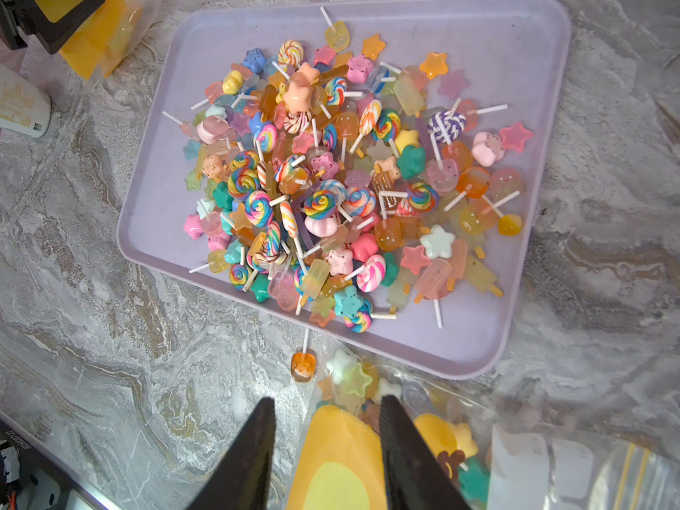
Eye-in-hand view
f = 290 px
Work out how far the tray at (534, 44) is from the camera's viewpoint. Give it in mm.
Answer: around 222 millimeters
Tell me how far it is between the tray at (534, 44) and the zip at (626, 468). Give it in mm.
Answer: around 272 millimeters
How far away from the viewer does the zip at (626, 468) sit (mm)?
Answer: around 185 millimeters
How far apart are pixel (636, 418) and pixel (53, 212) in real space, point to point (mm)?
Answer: around 603 millimeters
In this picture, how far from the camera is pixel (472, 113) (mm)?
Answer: around 219 millimeters
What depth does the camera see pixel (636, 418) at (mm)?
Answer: around 187 millimeters
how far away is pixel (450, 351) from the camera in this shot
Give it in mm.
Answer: around 215 millimeters
